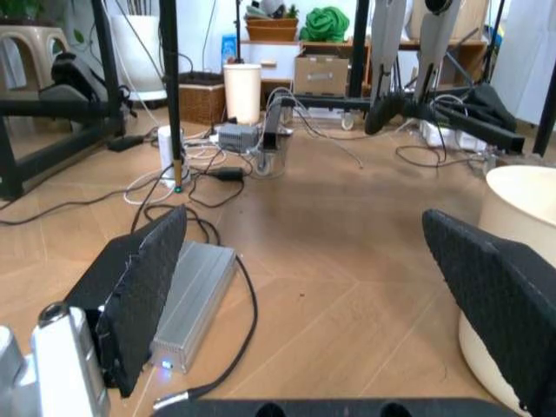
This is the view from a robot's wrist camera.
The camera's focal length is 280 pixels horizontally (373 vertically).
In this image, the depth of pixel [346, 105] is roughly 1.74m.
In this image, the depth of pixel [393, 179] is roughly 1.20m.
In this image, the depth of pixel [469, 44] is roughly 2.10m.
In this image, the depth of pixel [314, 127] is roughly 1.84m.
In this image, the depth of pixel [103, 190] is roughly 1.06m.
In this image, the depth of pixel [367, 162] is roughly 1.36m.
From the lens, pixel [478, 294] is about 0.10m away.
Measured in 3D, the distance from pixel [469, 44] to pixel [346, 105] is 1.17m.
